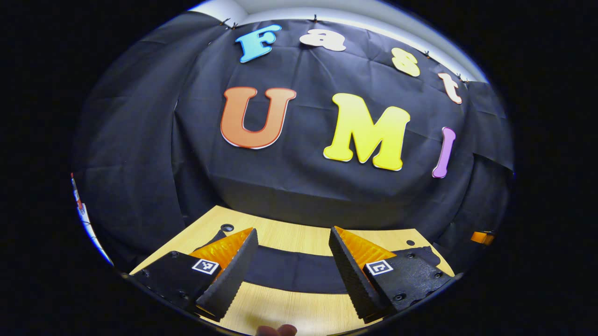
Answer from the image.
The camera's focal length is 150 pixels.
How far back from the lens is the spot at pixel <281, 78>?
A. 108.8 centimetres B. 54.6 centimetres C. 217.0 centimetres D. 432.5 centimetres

B

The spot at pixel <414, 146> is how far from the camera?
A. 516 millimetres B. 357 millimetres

A

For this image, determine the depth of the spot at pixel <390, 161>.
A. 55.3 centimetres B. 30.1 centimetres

A

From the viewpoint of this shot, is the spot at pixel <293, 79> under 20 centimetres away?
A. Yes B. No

B

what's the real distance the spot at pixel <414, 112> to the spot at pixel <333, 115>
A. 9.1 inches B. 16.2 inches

B

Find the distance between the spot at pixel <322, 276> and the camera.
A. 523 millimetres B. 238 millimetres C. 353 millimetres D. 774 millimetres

C

